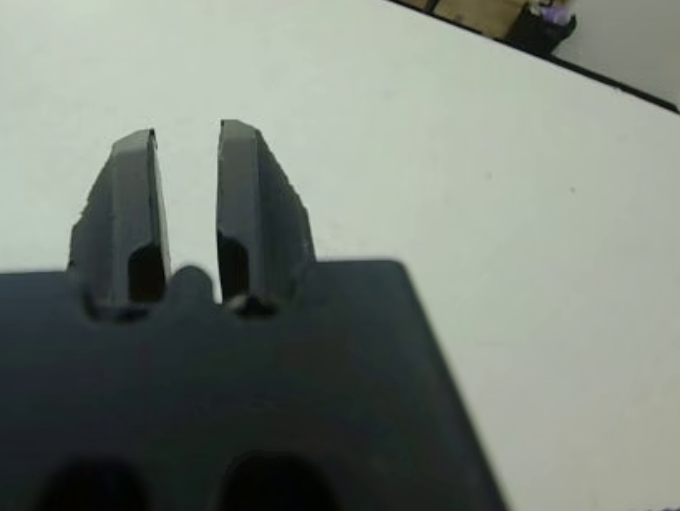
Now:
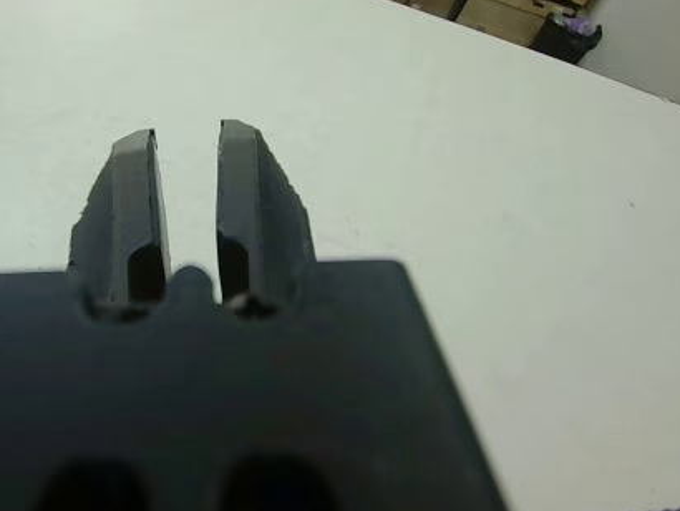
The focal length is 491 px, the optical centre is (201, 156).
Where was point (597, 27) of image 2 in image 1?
[572, 17]
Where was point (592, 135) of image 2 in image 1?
[549, 125]
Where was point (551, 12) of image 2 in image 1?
[527, 1]
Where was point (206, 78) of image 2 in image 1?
[180, 66]
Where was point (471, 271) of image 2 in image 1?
[423, 253]
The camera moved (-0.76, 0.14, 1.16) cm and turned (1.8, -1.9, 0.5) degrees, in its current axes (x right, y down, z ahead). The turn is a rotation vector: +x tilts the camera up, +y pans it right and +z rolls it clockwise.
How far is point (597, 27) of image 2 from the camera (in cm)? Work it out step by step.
In image 1: (572, 17)
Lens distortion: small
With the camera's turn undone = (572, 17) rotated by (-1.8, 1.9, -0.5) degrees = (594, 27)
Shift in x = 594 - 597 = -3 px, too small to triangulate
Depth by eye: about 209.6 cm
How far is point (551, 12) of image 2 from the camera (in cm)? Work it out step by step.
In image 1: (527, 1)
Lens distortion: small
With the camera's turn undone = (527, 1) rotated by (-1.8, 1.9, -0.5) degrees = (546, 12)
Shift in x = 546 - 551 = -5 px, too small to triangulate
Depth by eye: about 224.8 cm
